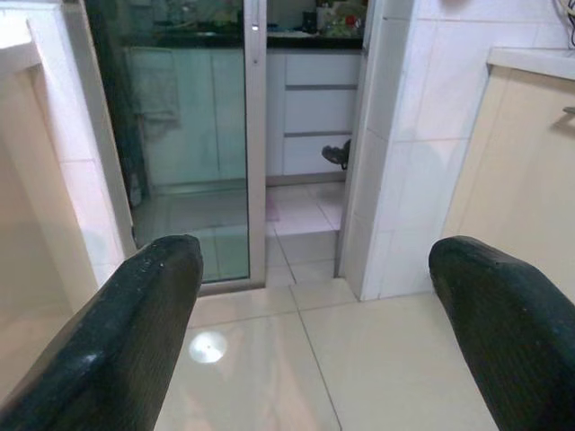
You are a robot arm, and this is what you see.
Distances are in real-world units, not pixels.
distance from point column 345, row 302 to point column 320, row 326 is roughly 13 cm
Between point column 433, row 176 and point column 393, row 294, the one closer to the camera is point column 433, row 176.
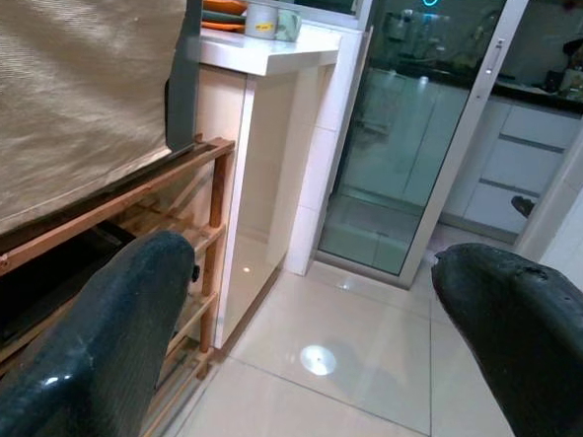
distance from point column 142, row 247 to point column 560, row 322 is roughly 8 cm
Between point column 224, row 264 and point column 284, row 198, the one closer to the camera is point column 224, row 264.
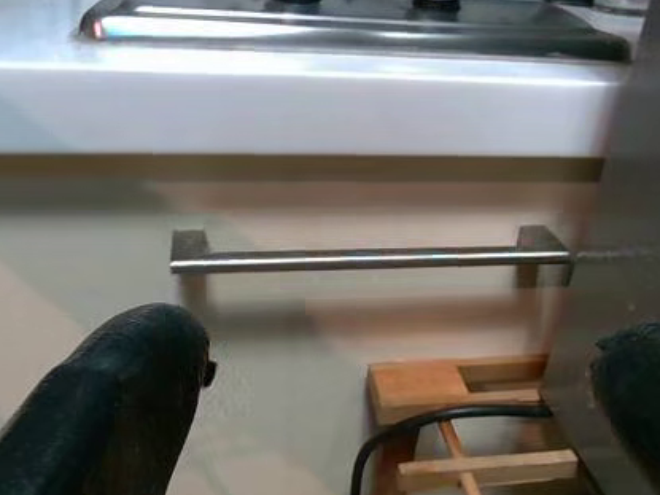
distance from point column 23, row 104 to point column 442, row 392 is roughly 25 cm
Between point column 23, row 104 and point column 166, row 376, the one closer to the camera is point column 166, row 376.
